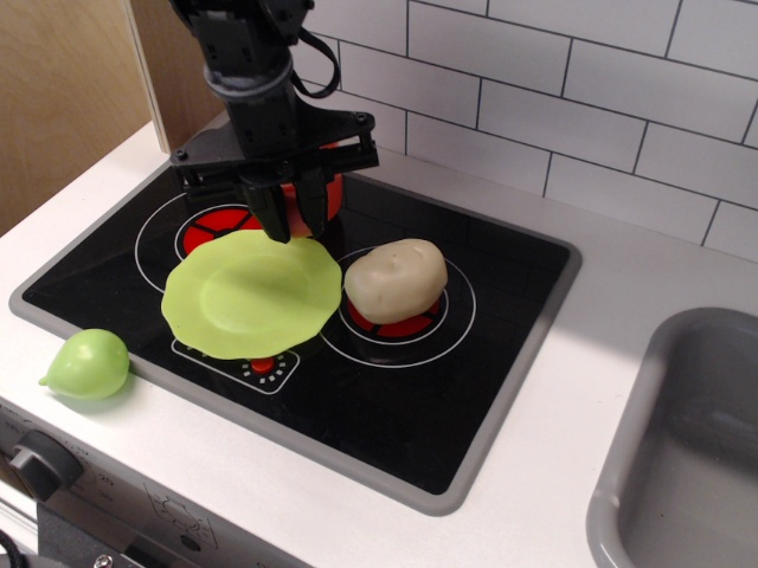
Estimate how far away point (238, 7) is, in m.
0.289
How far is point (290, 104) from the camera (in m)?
0.338
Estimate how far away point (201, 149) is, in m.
0.359
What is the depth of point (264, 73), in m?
0.310
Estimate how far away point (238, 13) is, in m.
0.287
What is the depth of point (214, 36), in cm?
29.9
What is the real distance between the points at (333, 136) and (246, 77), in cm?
5.7
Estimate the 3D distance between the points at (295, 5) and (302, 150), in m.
0.071
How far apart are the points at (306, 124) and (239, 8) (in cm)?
8.1
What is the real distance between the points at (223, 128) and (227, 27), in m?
0.080
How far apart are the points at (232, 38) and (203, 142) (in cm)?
7.7
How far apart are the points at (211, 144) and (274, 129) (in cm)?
4.0
